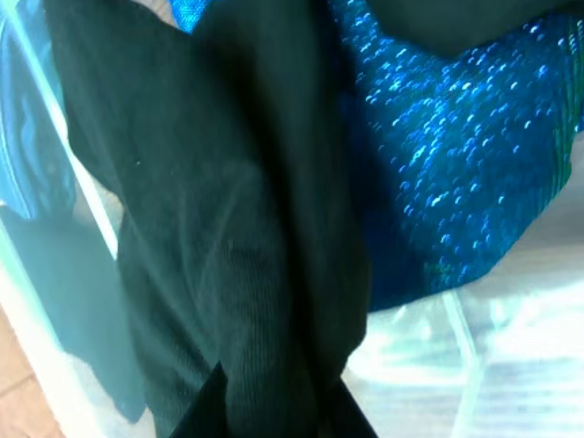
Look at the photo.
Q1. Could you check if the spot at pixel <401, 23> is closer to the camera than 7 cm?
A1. No

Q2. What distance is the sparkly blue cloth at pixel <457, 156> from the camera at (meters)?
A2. Estimated at 0.120 m.

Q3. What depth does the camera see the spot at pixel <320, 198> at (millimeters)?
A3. The camera is 87 mm from the spot at pixel <320, 198>.

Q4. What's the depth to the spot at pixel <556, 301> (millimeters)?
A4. Looks like 175 mm.

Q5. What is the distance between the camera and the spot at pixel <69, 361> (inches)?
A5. It's about 5.9 in away.

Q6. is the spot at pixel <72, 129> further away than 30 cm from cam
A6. No

